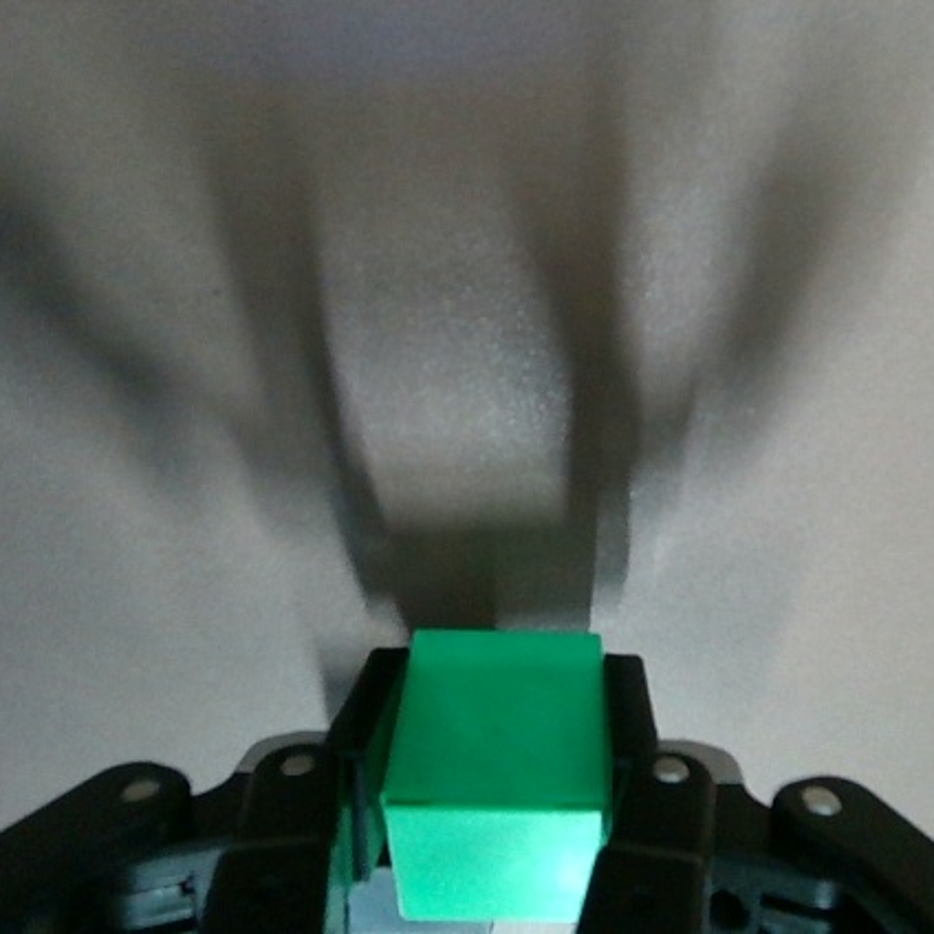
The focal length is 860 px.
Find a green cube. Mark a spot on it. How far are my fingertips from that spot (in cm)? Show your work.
Where the fingertips would meet: at (503, 737), depth: about 16.4 cm
Green cube: at (494, 800), depth: about 12.0 cm
Ahead = object depth - fingertip depth = 12.0 - 16.4 = -4.4 cm
Right of the fingertips: about 0.1 cm
Down from the fingertips: about -0.8 cm
Straight-line distance = sqrt(ahead^2 + right^2 + down^2) = sqrt((-4.4)^2 + 0.1^2 + (-0.8)^2) = 4.5 cm
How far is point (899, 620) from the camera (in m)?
0.16
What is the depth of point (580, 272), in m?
0.12
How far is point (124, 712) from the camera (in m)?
0.17
